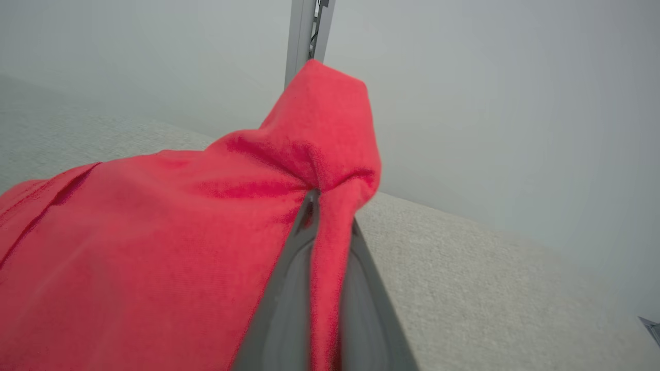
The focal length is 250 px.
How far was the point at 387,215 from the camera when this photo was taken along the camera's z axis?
0.235 metres

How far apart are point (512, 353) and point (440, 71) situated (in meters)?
0.378

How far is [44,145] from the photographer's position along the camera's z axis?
19.8 cm

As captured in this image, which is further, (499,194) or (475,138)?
(499,194)

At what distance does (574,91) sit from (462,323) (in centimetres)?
41.0

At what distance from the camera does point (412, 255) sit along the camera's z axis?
0.202 m

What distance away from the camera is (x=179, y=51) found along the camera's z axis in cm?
48.1

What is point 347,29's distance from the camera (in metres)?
0.393

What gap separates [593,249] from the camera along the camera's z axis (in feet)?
1.684

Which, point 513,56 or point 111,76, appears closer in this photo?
point 513,56

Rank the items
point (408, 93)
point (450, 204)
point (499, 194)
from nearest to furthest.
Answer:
1. point (408, 93)
2. point (499, 194)
3. point (450, 204)

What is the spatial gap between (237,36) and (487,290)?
50.7cm

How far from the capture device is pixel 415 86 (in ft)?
1.375

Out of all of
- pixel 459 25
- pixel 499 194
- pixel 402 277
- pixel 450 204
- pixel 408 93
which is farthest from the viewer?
pixel 450 204

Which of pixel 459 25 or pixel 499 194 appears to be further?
pixel 499 194

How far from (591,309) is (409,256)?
17.0 centimetres

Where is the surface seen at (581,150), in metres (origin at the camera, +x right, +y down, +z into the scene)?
(0.428, -0.055, 0.406)

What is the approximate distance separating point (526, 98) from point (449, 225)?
0.956ft

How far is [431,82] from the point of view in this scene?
408 mm

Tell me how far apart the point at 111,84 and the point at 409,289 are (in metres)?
0.754

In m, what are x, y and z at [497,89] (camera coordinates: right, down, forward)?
(0.266, -0.148, 0.387)

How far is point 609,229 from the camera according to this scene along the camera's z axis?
47.5 centimetres

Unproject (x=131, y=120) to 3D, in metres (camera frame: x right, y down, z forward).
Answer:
(-0.210, -0.067, 0.264)
